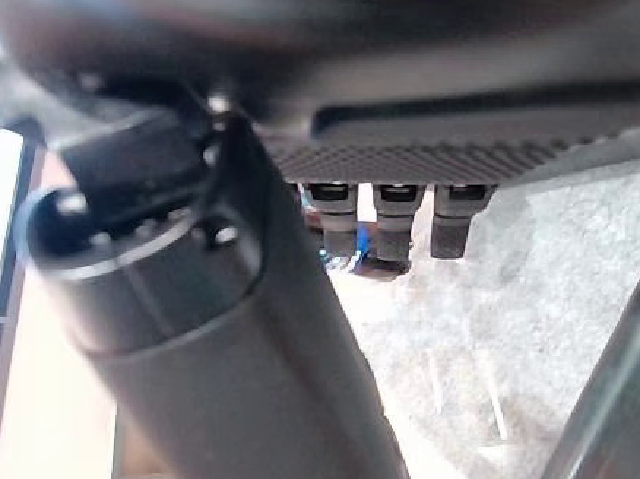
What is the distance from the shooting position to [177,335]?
0.219 ft

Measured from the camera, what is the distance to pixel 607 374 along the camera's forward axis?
31.2 centimetres

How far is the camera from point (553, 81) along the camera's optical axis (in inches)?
2.11

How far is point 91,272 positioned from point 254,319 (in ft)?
0.076

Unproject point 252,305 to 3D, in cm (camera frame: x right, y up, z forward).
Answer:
(-1.1, -1.0, 7.0)

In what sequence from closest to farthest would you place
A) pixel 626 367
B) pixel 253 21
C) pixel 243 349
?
pixel 253 21 → pixel 243 349 → pixel 626 367

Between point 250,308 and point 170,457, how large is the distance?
35mm

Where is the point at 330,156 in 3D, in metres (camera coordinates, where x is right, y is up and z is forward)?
(0.002, 0.015, 0.084)

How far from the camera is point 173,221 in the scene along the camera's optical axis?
63 mm

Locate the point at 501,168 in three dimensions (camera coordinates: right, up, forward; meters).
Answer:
(0.034, 0.013, 0.082)

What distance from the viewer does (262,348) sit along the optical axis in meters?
0.073

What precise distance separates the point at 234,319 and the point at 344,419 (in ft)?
0.117

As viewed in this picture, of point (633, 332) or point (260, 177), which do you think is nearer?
point (260, 177)

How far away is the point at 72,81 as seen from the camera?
0.059 meters

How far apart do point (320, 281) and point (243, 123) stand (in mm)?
31

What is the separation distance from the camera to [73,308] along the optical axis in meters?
0.064

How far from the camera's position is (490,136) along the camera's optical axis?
0.063 meters

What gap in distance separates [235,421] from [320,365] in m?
0.018

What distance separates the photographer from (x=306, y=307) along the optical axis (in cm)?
7.9

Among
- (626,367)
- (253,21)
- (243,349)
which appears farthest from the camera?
(626,367)
